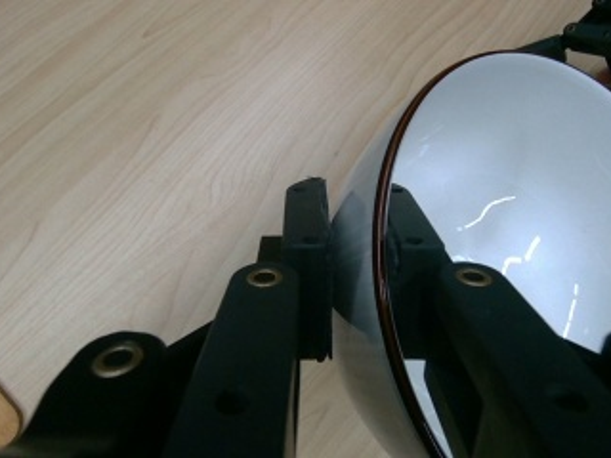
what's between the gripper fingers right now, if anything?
the rim of a white bowl

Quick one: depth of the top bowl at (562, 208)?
16.9 cm

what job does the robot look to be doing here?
It seems to be picking up or moving a piece of dishware by its edge.

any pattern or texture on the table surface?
Yes, it has a light wood grain pattern.

